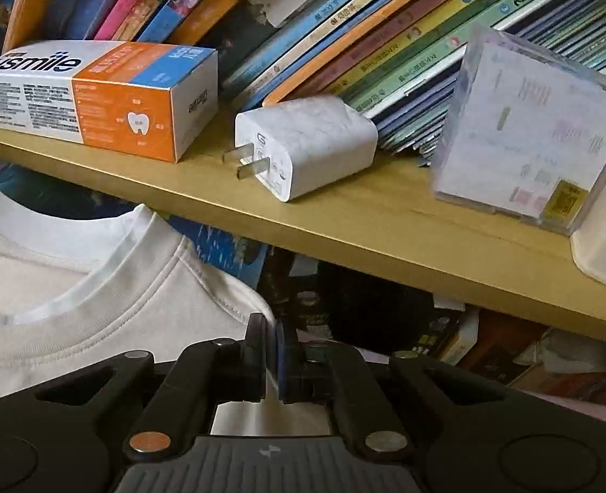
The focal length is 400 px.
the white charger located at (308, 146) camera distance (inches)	6.1
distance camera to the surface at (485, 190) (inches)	6.4
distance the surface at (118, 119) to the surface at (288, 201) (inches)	3.6
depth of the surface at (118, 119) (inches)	6.7
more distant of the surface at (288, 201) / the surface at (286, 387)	surface at (288, 201)
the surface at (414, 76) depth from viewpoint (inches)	6.3
